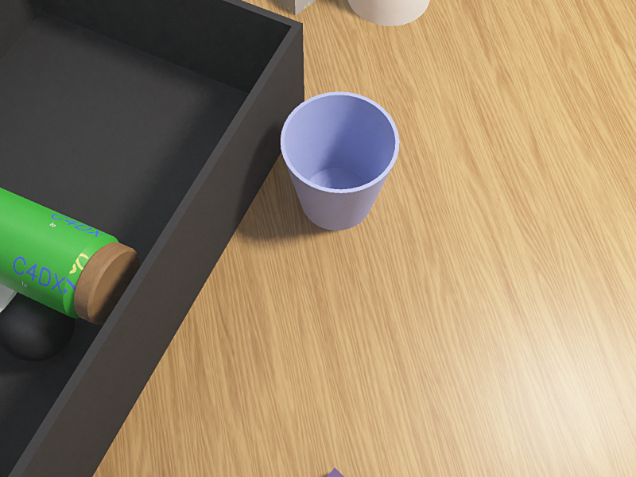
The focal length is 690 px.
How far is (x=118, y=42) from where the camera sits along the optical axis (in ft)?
2.247

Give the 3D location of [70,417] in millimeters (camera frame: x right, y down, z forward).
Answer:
(-157, 113, 437)

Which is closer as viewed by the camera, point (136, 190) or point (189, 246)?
point (189, 246)

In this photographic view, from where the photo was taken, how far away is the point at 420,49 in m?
0.686

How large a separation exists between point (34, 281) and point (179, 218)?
108 mm

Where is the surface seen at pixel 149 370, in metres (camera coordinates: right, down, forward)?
(-0.132, 0.104, 0.540)

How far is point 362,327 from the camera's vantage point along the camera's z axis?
0.568m

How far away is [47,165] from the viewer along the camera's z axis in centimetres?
62.6

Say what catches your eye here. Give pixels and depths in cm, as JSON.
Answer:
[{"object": "cup", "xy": [339, 156], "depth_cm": 61.2}, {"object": "jar", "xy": [62, 260], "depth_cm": 46.8}]

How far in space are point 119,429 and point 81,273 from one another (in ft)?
0.460

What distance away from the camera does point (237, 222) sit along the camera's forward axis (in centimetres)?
59.8

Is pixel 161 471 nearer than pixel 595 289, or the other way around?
pixel 161 471

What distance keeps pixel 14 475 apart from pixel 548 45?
1.957ft

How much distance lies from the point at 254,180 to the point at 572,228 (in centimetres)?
28.2

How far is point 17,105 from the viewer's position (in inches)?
25.73

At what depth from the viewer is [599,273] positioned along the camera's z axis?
23.15 inches

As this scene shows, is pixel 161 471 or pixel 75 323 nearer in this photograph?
pixel 161 471

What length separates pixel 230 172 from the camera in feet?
1.743
